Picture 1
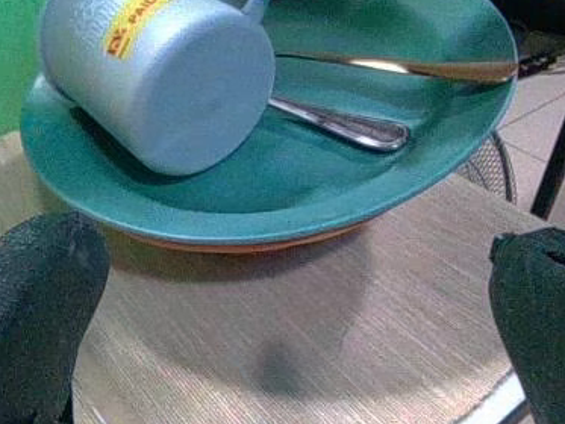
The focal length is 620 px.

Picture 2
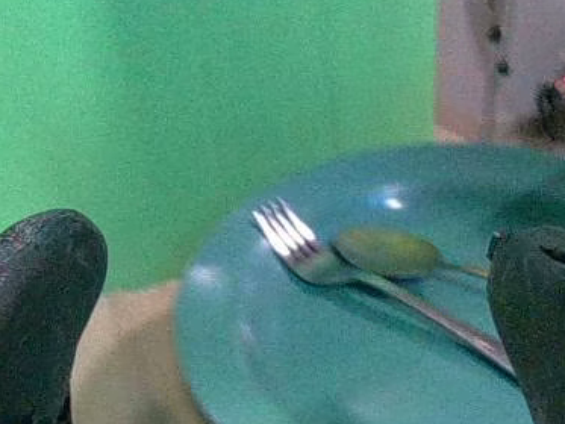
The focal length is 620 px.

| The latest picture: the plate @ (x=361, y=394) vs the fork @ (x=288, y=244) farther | the fork |
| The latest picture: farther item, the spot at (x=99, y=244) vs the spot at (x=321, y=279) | the spot at (x=321, y=279) |
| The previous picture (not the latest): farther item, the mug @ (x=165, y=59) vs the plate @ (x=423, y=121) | the plate |
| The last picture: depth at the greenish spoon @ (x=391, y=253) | 289 mm |
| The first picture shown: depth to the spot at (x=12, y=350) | 67 mm |
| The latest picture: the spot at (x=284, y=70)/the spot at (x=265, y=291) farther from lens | the spot at (x=284, y=70) |
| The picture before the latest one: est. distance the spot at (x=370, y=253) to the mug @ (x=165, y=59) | 136 mm |
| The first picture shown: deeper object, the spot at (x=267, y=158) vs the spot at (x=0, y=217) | the spot at (x=0, y=217) |
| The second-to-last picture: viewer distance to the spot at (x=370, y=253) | 299 mm |
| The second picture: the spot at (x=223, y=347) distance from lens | 244 mm |
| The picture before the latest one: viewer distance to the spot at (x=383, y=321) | 268 mm |
